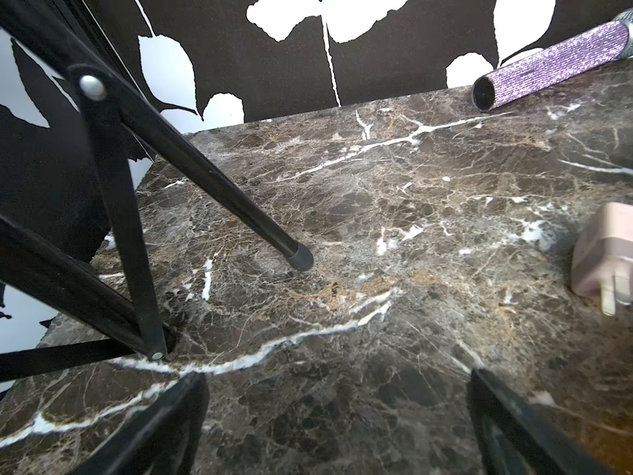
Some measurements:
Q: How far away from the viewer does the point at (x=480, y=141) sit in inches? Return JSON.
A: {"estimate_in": 10.6}
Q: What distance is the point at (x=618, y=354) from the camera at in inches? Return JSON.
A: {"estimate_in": 5.4}
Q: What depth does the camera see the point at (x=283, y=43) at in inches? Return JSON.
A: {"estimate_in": 13.8}
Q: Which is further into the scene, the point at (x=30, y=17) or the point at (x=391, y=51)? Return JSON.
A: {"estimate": "point at (x=391, y=51)"}
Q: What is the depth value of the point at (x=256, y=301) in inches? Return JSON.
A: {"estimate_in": 8.1}
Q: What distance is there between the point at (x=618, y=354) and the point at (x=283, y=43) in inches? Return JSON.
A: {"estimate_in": 16.7}
